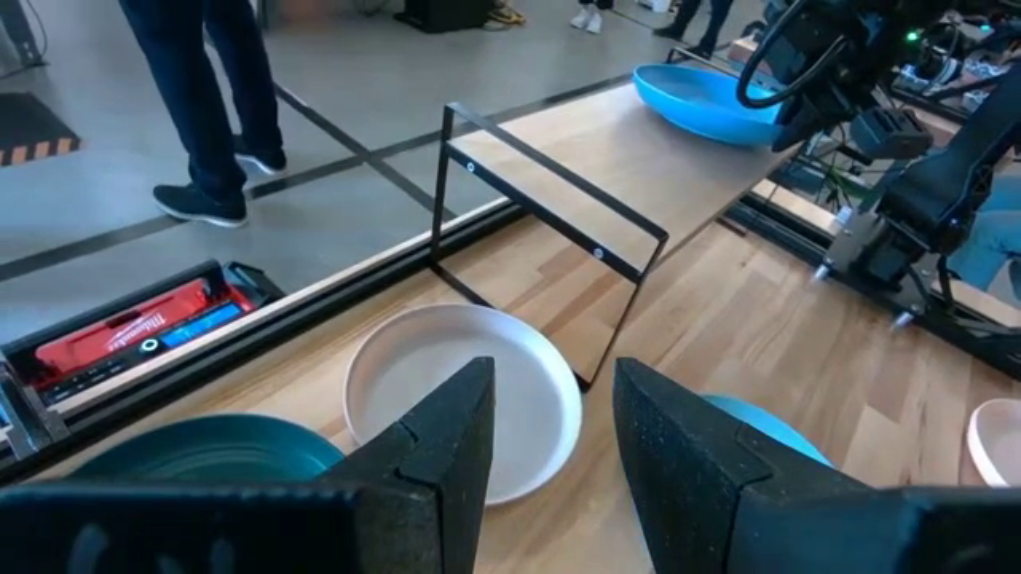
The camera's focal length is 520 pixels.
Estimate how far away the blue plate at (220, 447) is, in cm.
31.1
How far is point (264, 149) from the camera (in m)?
1.966
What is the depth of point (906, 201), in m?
0.584
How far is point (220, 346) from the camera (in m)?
0.394
